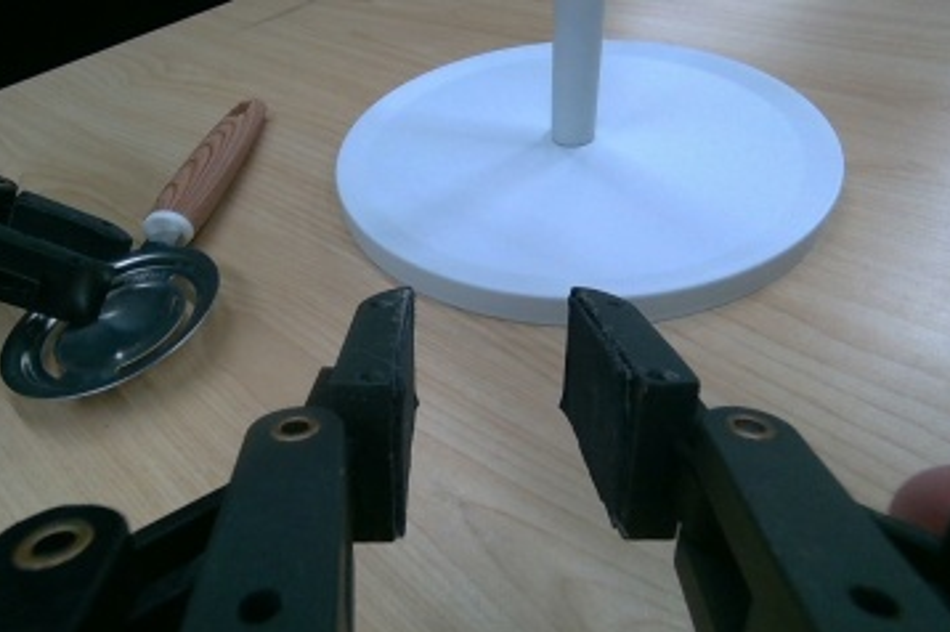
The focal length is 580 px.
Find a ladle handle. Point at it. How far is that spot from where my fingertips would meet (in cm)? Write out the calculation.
Where the fingertips would meet: at (503, 351), depth ≈ 11.2 cm
Ladle handle: at (192, 195), depth ≈ 24.4 cm
Forward = object depth − fingertip depth = 24.4 − 11.2 = 13.2 cm
Right of the fingertips ≈ -12.1 cm
Down from the fingertips ≈ -5.9 cm
Distance = √(forward² + right² + down²) = √(13.2² + (-12.1)² + (-5.9)²) = 18.9 cm
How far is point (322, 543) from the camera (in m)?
0.053
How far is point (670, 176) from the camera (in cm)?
22.4
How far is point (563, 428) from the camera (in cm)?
16.1
